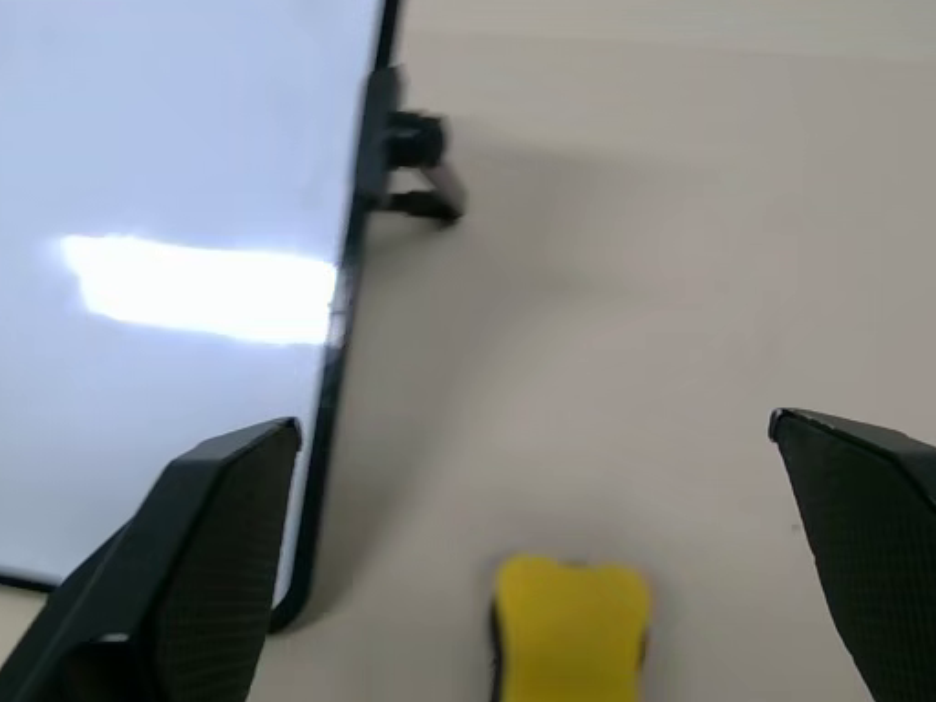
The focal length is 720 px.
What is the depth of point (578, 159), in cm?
24.9
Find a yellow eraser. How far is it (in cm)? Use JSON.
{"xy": [567, 671], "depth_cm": 16.8}
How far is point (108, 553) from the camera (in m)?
0.068
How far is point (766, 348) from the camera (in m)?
0.226
